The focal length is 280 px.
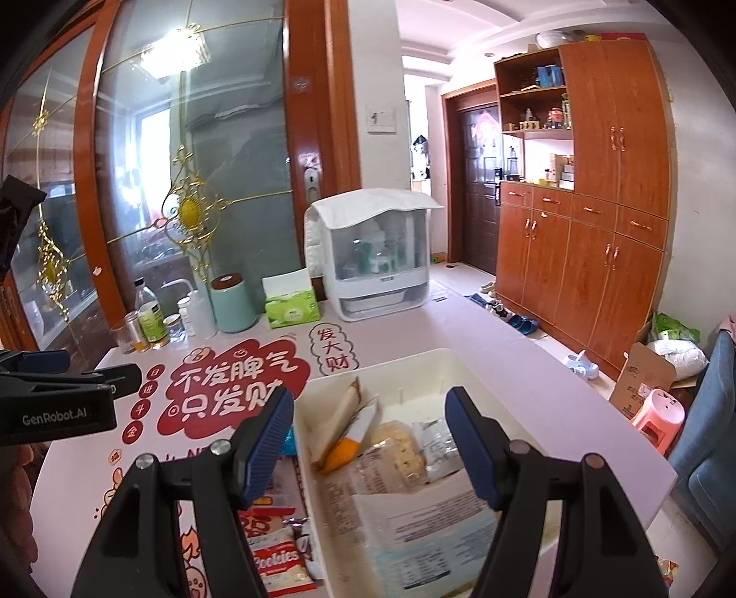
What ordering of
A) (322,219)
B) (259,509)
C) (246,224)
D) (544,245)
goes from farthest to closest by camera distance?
(544,245)
(246,224)
(322,219)
(259,509)

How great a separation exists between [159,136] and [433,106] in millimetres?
3191

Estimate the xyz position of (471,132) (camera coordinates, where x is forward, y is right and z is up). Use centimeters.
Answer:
(254.0, 116.6, 209.4)

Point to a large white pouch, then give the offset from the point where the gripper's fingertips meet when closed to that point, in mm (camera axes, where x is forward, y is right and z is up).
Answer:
(427, 520), offset (68, 51, -143)

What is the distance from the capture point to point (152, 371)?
531 millimetres

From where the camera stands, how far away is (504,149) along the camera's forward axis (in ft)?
7.211

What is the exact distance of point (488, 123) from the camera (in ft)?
7.369

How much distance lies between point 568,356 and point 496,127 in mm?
2290

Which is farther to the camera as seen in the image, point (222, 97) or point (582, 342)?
point (582, 342)

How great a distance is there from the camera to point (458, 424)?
3.88 inches

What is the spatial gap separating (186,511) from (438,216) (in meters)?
3.512

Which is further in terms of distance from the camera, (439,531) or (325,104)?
(325,104)

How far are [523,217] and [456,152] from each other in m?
1.553

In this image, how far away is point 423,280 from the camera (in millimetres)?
689

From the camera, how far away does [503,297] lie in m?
2.215

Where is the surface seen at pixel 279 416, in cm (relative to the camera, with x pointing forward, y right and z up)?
(9.8, -3.4, -3.8)

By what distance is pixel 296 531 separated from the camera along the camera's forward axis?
0.786 feet

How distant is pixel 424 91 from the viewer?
248.5 centimetres
